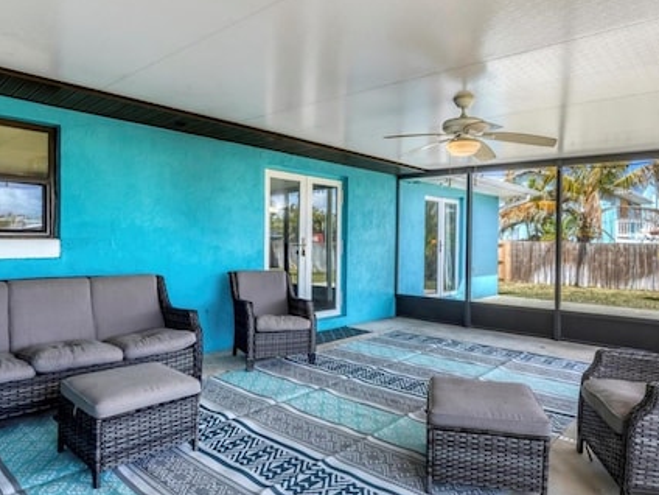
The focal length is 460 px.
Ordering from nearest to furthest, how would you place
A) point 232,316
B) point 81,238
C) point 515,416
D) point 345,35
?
point 515,416
point 345,35
point 81,238
point 232,316

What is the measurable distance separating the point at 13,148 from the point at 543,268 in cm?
643

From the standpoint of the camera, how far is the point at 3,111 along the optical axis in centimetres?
378

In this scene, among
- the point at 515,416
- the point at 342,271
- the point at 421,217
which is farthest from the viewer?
the point at 421,217

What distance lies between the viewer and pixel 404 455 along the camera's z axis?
2.76 m

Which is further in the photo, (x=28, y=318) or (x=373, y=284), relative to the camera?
(x=373, y=284)

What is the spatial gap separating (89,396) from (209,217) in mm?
2889

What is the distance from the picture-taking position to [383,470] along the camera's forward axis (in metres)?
2.57

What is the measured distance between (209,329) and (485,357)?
123 inches

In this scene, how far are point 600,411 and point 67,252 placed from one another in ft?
13.9

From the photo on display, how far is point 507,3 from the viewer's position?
2286 millimetres

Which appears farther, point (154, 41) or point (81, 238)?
point (81, 238)

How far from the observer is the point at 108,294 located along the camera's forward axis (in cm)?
406

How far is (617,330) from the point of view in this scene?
5.54m

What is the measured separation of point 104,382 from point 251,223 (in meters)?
3.13

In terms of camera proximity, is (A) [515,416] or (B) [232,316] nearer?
(A) [515,416]

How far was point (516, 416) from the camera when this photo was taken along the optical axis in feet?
7.43

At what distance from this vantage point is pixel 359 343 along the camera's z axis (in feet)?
18.7

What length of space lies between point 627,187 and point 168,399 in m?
6.03

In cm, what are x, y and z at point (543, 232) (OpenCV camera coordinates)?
(316, -22, 663)

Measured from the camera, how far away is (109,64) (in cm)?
332

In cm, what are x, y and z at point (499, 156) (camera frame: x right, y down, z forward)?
(231, -123, 611)

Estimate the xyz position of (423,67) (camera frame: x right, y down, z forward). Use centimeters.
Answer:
(66, -125, 316)
